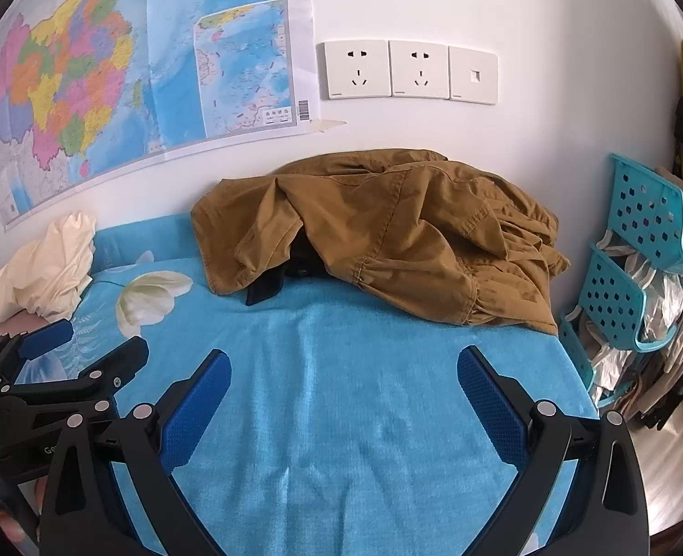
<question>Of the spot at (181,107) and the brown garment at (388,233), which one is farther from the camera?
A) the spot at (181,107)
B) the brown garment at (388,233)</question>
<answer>A</answer>
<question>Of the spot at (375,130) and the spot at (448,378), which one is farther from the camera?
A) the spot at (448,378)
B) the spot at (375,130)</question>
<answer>B</answer>
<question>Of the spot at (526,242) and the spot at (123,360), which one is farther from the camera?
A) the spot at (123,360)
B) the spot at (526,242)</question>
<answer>B</answer>
